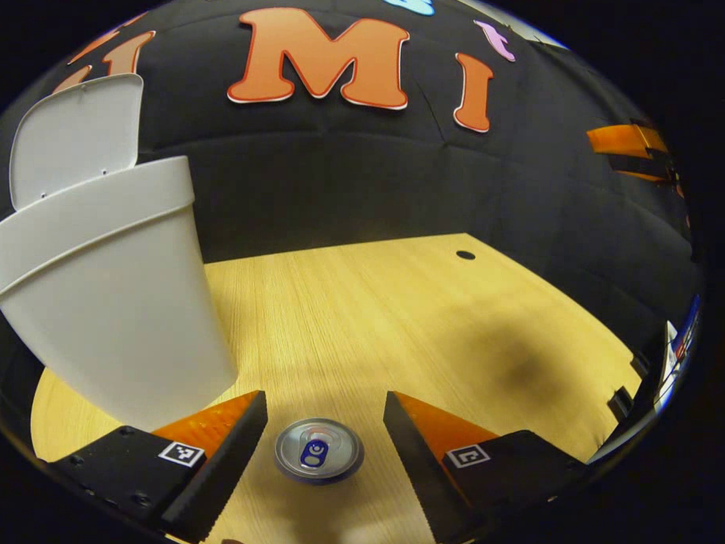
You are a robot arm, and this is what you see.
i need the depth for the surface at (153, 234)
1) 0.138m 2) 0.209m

1

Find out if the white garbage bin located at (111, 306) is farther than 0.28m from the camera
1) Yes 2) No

2

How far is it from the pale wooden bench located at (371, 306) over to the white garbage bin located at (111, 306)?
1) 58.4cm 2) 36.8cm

2

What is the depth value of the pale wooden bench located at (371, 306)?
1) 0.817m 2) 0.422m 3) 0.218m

2

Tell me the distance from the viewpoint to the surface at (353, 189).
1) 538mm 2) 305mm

1

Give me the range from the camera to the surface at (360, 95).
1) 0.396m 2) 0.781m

1

